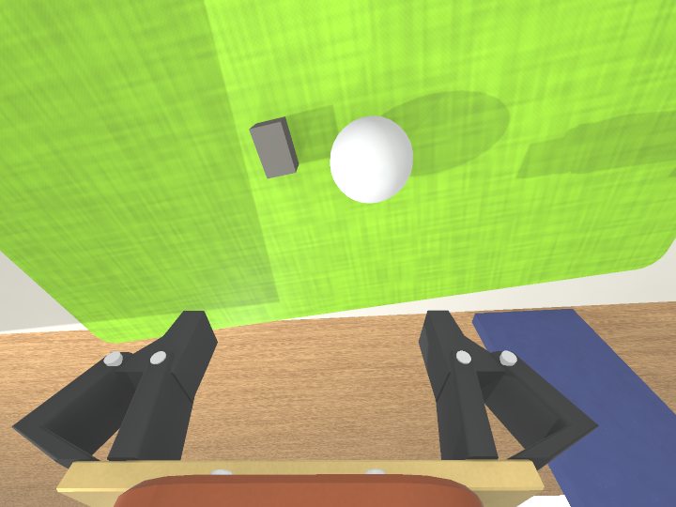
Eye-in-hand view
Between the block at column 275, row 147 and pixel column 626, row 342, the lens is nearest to the block at column 275, row 147.
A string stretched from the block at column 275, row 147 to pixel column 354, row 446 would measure 285 cm.
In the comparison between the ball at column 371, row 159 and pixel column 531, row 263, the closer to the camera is the ball at column 371, row 159.
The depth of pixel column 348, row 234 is 22 cm.
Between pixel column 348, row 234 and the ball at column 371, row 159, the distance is 9 cm.
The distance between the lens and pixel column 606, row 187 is 20 cm.
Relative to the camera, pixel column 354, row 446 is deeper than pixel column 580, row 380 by 129 cm.
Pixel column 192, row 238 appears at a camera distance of 22 cm.
